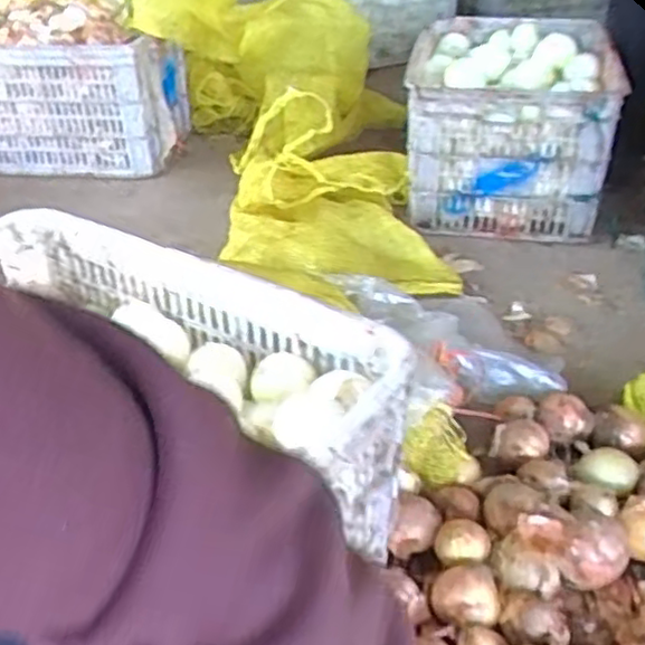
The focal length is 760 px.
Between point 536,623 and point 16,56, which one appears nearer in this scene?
point 536,623

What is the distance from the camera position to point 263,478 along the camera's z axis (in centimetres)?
23.0

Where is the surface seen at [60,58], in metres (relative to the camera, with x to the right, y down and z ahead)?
(-0.518, -0.523, 1.509)

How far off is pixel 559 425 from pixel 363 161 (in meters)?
0.696

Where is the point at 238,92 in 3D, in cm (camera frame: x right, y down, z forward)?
(-18.4, -50.4, 166.7)

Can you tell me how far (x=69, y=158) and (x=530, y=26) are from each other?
981 millimetres

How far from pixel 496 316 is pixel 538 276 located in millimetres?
137

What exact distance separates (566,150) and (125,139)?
2.917 feet

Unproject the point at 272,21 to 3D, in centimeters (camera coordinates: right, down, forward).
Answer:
(-11.0, -65.6, 166.5)

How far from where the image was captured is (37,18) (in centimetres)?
159.6

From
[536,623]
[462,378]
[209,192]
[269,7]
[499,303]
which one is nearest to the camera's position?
[536,623]

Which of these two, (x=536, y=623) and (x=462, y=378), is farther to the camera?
(x=462, y=378)

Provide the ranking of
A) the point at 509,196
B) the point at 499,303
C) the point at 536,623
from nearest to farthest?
the point at 536,623, the point at 499,303, the point at 509,196

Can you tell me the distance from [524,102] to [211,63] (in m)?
0.772

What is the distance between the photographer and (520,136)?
1.197 m

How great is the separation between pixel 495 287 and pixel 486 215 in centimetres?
16.3

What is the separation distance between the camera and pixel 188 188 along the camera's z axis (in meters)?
1.529

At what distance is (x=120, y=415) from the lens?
0.668 ft

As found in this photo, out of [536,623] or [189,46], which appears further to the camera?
[189,46]

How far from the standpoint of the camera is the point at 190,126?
174.2cm

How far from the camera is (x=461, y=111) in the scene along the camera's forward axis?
3.947ft

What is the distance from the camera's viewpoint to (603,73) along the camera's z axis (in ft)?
4.072

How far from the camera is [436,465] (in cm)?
84.3
